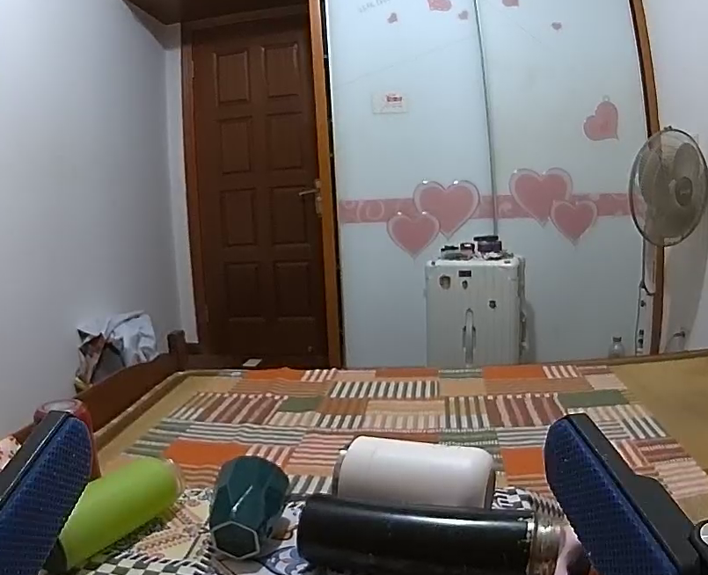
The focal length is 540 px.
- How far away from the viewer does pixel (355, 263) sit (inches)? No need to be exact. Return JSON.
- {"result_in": 94}
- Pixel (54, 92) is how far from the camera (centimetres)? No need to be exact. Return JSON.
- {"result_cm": 184}
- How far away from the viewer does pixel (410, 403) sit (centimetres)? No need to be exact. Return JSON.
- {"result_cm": 131}
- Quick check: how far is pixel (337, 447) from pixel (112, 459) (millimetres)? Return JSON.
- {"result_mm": 469}
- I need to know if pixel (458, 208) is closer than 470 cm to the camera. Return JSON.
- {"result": true}
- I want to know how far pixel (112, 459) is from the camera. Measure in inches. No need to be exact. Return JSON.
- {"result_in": 40}
